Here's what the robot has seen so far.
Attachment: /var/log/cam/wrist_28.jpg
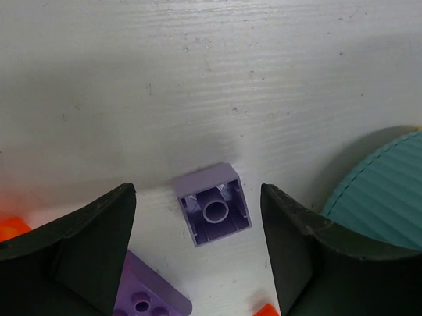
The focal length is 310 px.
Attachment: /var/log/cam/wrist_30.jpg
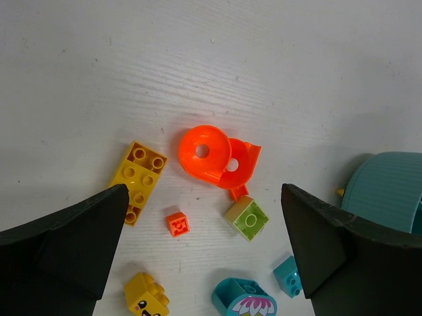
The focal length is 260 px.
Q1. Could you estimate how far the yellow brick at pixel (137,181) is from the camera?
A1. Measured from the camera, the yellow brick at pixel (137,181) is 20.3 cm away.

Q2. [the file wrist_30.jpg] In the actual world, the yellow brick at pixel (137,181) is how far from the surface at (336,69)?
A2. The segment joining the yellow brick at pixel (137,181) and the surface at (336,69) has a length of 26.0 cm.

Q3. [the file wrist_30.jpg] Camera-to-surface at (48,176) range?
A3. From the look of it, the surface at (48,176) is 19.3 cm from the camera.

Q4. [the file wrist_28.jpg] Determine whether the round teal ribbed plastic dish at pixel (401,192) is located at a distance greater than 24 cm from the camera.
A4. no

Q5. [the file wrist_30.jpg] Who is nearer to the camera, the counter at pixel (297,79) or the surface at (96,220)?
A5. Measured from the camera, the closer of the counter at pixel (297,79) and the surface at (96,220) is the surface at (96,220).

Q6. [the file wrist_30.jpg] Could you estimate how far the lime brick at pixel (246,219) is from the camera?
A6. From where the picture was taken, the lime brick at pixel (246,219) is about 24.9 cm away.

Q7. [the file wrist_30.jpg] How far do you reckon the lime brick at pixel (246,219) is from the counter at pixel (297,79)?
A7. Measured point to point, the lime brick at pixel (246,219) and the counter at pixel (297,79) are 16.0 cm apart.

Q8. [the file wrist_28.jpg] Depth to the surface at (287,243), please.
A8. The depth at the surface at (287,243) is 10.1 cm.

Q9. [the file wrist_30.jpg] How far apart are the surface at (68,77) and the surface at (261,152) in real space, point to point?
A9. The Euclidean distance from the surface at (68,77) to the surface at (261,152) measures 18.7 cm.

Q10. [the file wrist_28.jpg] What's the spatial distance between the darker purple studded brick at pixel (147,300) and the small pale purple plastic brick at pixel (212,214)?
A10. Taking depth into account, the darker purple studded brick at pixel (147,300) and the small pale purple plastic brick at pixel (212,214) are 5.9 cm apart.

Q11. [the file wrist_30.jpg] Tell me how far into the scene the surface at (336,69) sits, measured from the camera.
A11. In camera coordinates, the surface at (336,69) has a depth of 30.2 cm.

